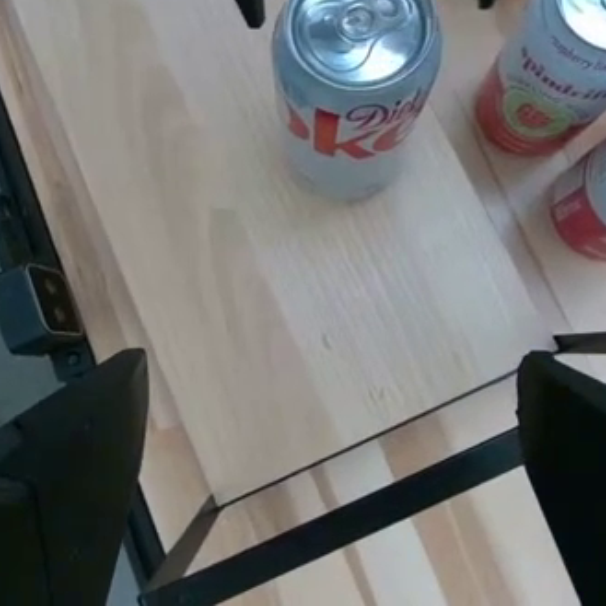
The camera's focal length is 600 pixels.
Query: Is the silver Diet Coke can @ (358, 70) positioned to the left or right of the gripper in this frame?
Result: right
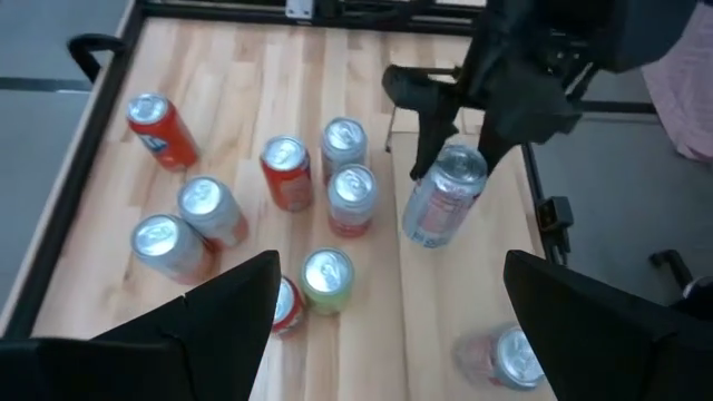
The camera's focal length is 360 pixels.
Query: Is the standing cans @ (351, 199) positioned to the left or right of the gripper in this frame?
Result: left
